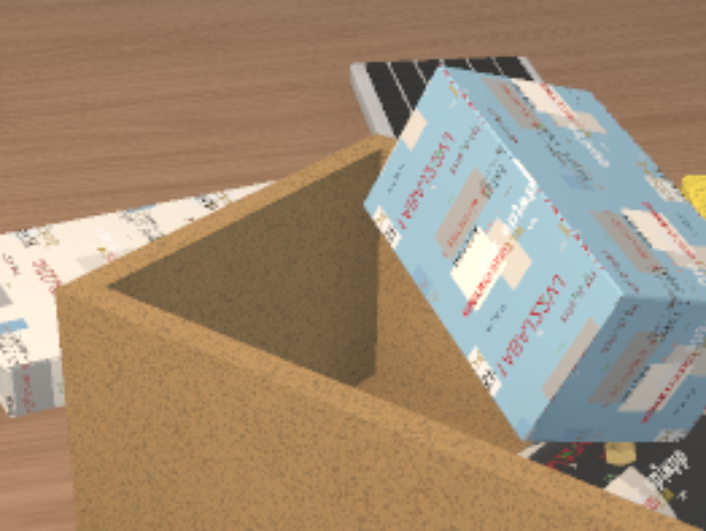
### What is the depth value of the box @ x=564, y=262?
Options: 277 millimeters | 488 millimeters | 158 millimeters
488 millimeters

### What is the depth value of the point at x=491, y=367?
Options: 233 millimeters | 106 millimeters | 1122 millimeters | 512 millimeters
512 millimeters

### What is the depth value of the point at x=119, y=459?
Options: 573 millimeters | 294 millimeters
573 millimeters

### What is the depth value of the point at x=47, y=459?
Options: 1041 millimeters | 433 millimeters | 671 millimeters
671 millimeters

### What is the depth value of the point at x=82, y=397?
Options: 574 millimeters | 1104 millimeters
574 millimeters

### What is the depth value of the point at x=103, y=435?
Options: 959 millimeters | 574 millimeters
574 millimeters

### Give me the direct distance from the point at x=103, y=435 to the point at x=491, y=367.
Options: 158 millimeters | 271 millimeters | 464 millimeters | 92 millimeters
158 millimeters

